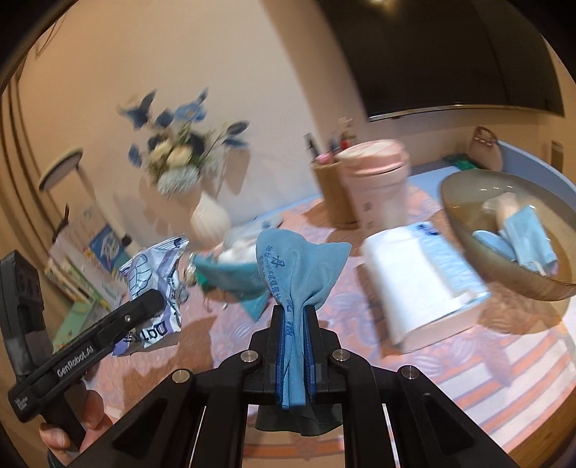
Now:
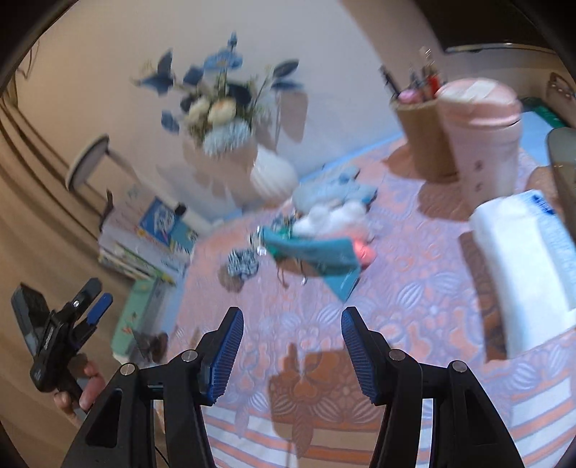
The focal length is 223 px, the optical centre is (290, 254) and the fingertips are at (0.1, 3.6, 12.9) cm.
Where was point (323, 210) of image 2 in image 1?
[243, 244]
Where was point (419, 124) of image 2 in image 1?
[329, 180]
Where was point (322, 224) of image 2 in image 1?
[241, 254]
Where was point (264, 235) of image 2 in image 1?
[195, 260]
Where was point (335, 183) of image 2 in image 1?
[259, 228]
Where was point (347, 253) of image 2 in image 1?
[258, 275]
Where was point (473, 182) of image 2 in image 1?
[365, 221]
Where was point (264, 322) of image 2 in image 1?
[188, 340]
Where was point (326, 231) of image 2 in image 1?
[244, 260]
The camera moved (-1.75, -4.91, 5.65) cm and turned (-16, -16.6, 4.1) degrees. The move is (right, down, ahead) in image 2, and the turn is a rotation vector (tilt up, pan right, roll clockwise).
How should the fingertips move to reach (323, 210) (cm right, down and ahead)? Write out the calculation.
In image 1: (243, 244)
Lens distortion: small
Without the rotation = (243, 244) rotated by (16, 16.6, -4.1) degrees = (305, 181)
Disparity in y = 181 - 210 = -29 px
Pixels from centre = 181 - 254 = -73 px
Depth = (focal length × move down - pixels from centre × move ahead) / disparity = (223 × (-4.91) - (-73) × 5.65) / (-29) = (-1094.93 - (-412.45)) / (-29) = -682.48 / (-29) = 23.5 cm
Right of the camera = (x - centre x) × depth / focal length = (323 - 290) × 23.5 / 223 = 3.5 cm
Down from the camera = (y - centre y) × depth / focal length = (210 - 254) × 23.5 / 223 = -4.6 cm
From the fingertips = (right, down, depth) - fingertips = (3.5, -4.6, 23.5) - (0.1, 3.6, 12.9) = (3.4, -8.2, 10.6) cm
Is that point where the fingertips would close? no
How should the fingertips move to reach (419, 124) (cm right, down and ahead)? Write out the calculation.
In image 1: (329, 180)
Lens distortion: too large to triangulate
Depth ≈ 19.4 cm
Right of the camera ≈ 15.0 cm
Down from the camera ≈ -15.2 cm
From the fingertips = (right, down, depth) - fingertips = (15.0, -15.2, 19.4) - (0.1, 3.6, 12.9) = (14.9, -18.8, 6.5) cm
Is that point where the fingertips would close? no
